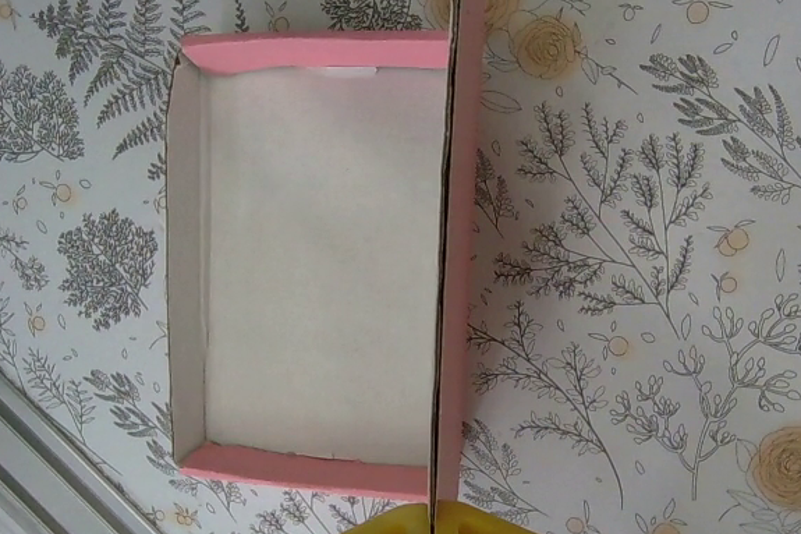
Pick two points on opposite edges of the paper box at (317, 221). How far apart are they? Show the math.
Actual size: about 20.1 cm
Opposite edges: (305, 485), (327, 34)
Size in the image = sqrt((327 - 305)^2 + (485 - 34)^2) = 452 px
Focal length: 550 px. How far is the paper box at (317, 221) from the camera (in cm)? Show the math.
Distance = focal length * actual size / size in the image = 550 * 20.1 / 452 = 24.5 cm
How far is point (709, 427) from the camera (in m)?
0.249
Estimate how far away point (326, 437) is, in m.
0.270
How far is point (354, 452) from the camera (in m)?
0.269
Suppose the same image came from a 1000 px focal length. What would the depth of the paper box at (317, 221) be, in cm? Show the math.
Distance = focal length * actual size / size in the image = 1000 * 20.1 / 452 = 44.5 cm
